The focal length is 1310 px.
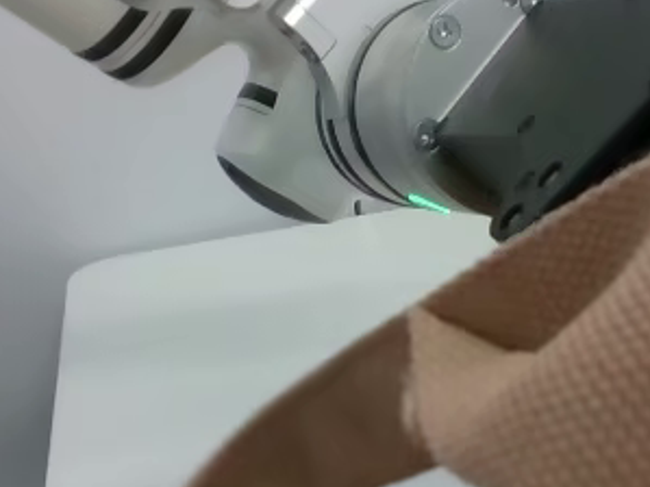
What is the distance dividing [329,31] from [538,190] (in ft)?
0.418

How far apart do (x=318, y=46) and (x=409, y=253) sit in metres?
0.461

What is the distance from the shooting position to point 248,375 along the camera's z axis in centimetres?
67.7

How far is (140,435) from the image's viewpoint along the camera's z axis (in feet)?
2.098

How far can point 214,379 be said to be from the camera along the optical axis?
0.677 meters

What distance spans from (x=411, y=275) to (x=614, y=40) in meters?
0.532

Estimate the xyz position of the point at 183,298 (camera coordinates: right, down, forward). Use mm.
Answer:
(-81, 32, 762)

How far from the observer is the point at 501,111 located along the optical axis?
0.829 feet

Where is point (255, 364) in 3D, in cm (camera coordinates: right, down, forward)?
(-3.6, 6.3, 68.5)

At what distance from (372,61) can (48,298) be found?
1.792 ft

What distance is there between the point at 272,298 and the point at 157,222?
10.3 cm

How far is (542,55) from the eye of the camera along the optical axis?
0.253 meters

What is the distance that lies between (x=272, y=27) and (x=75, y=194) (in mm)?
477

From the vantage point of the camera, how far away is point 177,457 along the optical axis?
0.617 m

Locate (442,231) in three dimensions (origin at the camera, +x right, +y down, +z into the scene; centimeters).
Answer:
(7.1, -0.7, 80.1)

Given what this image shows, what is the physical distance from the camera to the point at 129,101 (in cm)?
77.5

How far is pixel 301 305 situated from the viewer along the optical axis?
73.8 cm

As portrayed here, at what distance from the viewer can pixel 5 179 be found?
0.785 metres
